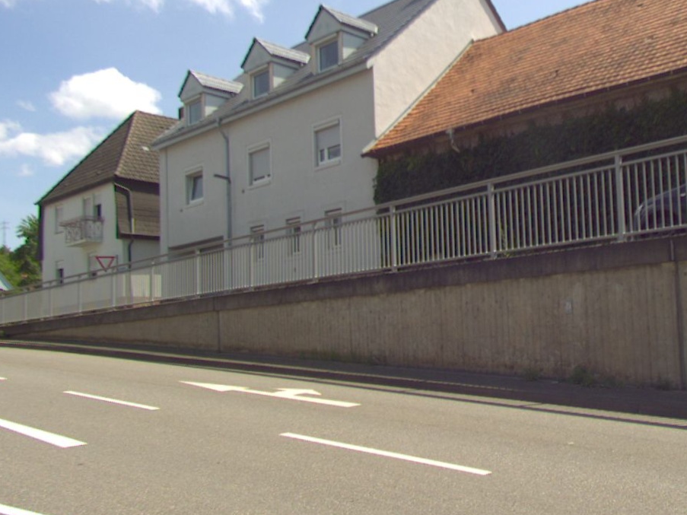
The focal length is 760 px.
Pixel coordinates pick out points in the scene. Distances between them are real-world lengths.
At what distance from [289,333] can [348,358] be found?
6.53ft

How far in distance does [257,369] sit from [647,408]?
335 inches

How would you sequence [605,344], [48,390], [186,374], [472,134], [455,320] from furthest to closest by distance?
[472,134]
[186,374]
[48,390]
[455,320]
[605,344]

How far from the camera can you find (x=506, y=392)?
10.3 m

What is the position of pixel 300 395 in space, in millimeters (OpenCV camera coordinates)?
(-603, 2029, 11674)

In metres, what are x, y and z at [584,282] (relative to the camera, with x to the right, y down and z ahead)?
(3.49, 0.35, 10.63)

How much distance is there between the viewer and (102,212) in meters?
38.8

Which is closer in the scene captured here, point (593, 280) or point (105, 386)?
point (593, 280)

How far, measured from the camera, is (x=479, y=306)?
40.1 feet

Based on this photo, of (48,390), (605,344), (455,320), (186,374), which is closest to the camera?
(605,344)

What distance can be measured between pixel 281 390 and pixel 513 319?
3800 millimetres

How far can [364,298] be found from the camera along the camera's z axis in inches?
574

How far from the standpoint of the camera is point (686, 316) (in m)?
9.33

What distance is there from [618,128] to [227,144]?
1729 cm

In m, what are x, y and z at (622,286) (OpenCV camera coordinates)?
(3.89, 0.38, 10.12)

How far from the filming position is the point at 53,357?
22.2 m

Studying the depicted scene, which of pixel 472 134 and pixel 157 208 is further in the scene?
pixel 157 208

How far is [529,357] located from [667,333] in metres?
2.40

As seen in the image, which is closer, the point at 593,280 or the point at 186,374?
the point at 593,280

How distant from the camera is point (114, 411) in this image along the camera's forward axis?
1068cm

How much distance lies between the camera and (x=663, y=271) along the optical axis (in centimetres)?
962

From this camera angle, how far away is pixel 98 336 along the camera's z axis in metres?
24.2

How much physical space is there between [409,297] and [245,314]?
5.50 meters
